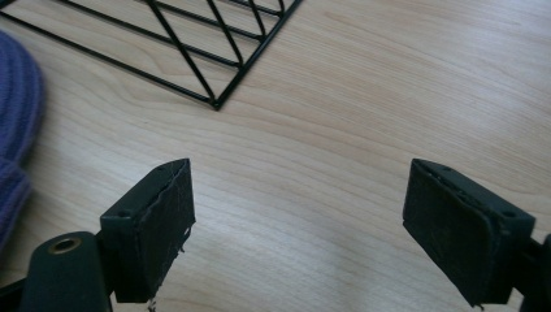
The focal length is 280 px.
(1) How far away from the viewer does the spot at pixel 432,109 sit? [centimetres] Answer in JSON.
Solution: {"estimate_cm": 17.1}
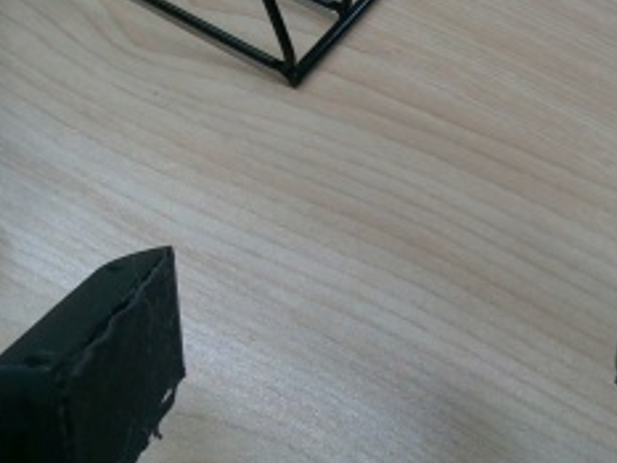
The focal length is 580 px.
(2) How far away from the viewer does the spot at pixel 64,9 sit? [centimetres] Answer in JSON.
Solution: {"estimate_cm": 18.7}
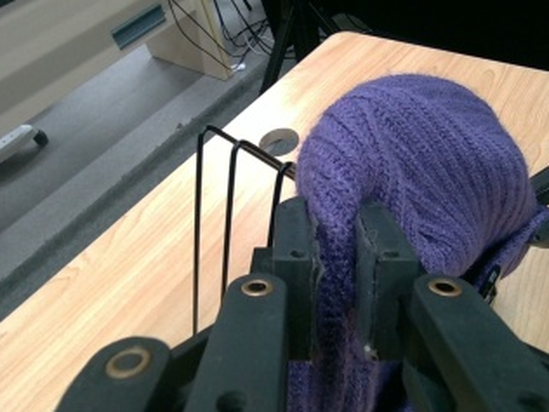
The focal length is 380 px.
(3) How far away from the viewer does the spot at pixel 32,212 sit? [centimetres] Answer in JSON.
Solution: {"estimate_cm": 135.5}
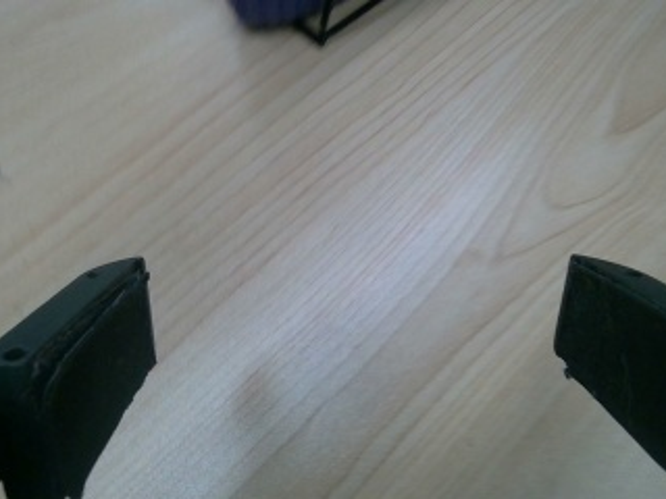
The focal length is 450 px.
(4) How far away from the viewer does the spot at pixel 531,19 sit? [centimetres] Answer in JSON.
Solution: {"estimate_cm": 20.2}
